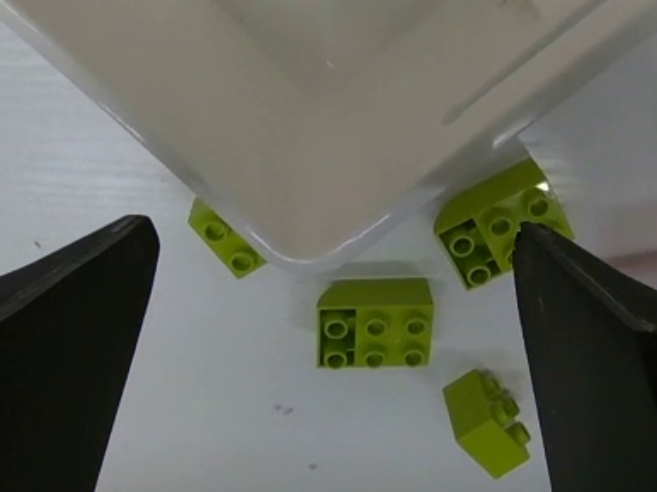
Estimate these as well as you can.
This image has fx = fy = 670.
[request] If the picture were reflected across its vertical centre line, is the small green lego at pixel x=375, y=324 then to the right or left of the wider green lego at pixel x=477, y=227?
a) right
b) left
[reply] a)
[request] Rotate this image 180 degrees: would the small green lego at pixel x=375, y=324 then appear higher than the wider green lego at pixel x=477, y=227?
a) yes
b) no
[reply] a)
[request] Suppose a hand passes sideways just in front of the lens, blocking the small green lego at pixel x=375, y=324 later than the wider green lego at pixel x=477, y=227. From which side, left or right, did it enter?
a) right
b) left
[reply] a)
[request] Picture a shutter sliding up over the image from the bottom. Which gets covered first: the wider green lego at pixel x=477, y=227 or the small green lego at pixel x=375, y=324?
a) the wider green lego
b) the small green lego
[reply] b)
